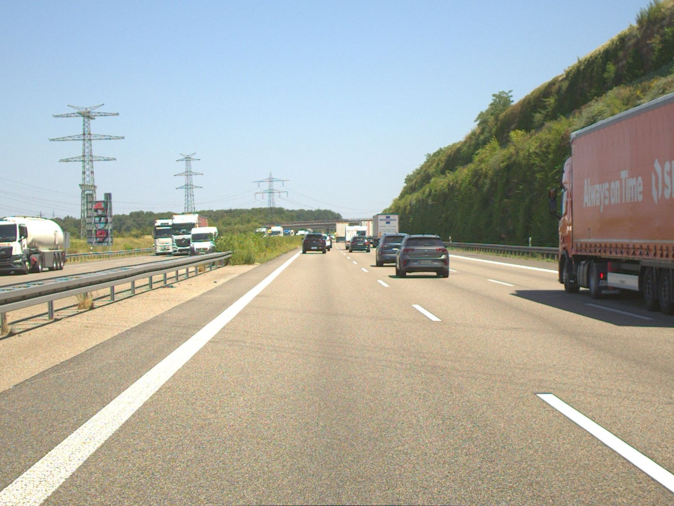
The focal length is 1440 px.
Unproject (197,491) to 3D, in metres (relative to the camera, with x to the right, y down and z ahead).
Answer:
(-0.84, 1.42, 8.68)

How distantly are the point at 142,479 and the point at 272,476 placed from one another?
2.65 feet

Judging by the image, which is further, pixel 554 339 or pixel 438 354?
pixel 554 339

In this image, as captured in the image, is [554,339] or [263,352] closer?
[263,352]

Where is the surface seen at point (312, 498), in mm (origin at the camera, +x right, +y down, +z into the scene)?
(-142, 1419, 8399)

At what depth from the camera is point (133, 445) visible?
34.1ft

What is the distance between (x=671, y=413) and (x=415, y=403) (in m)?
2.26

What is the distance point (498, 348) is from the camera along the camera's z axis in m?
19.2

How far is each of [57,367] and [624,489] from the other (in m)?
9.07

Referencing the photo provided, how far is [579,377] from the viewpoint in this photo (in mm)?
15376

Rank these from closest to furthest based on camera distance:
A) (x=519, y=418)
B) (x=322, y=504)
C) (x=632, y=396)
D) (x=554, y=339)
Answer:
(x=322, y=504) → (x=519, y=418) → (x=632, y=396) → (x=554, y=339)

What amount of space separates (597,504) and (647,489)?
2.41 ft

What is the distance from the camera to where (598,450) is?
1021 cm

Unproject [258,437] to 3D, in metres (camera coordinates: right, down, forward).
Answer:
(-0.59, 1.37, 10.79)

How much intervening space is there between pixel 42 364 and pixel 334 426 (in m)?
6.41

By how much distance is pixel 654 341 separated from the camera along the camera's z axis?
66.6ft

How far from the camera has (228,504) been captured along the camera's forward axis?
8.25 m

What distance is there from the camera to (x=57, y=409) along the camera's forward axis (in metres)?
12.5

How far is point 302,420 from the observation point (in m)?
11.8

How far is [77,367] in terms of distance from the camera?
1627 cm

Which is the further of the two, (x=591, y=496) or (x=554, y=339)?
(x=554, y=339)

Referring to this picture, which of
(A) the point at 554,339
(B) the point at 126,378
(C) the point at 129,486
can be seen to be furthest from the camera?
(A) the point at 554,339

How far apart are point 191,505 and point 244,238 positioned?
227 ft
